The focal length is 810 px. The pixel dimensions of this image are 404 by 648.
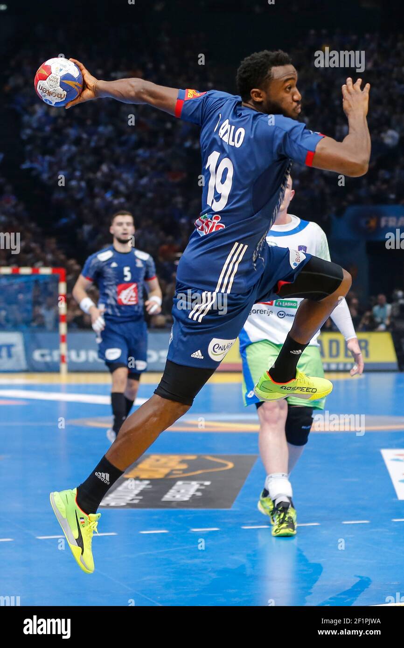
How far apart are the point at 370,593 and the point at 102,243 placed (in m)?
18.1

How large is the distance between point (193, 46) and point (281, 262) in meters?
22.3

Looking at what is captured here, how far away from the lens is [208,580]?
452cm

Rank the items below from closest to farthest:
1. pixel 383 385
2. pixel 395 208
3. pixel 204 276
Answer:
pixel 204 276, pixel 383 385, pixel 395 208

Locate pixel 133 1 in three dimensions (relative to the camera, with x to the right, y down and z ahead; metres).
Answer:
(-2.14, -10.04, 25.22)

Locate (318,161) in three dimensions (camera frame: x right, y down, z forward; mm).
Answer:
(515, -716, 3576)

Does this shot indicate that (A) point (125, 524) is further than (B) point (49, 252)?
No

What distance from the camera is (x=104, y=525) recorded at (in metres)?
5.70

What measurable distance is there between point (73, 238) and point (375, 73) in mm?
9923

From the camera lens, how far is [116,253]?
9852 millimetres

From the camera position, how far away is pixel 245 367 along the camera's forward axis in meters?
6.08

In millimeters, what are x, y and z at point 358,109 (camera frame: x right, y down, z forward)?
(716, -985, 3723)

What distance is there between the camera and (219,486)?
6.93 m

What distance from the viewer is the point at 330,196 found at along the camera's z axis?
22.4 meters

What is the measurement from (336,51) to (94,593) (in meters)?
21.1

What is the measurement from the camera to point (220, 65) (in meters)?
25.1

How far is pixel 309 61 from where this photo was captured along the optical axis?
2386 centimetres

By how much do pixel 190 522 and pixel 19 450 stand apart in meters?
3.42

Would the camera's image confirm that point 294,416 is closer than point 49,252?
Yes

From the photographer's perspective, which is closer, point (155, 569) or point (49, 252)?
point (155, 569)

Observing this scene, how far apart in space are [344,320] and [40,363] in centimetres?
1256

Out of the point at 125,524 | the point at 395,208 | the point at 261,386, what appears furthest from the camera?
the point at 395,208

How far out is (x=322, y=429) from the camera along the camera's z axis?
9.88 meters
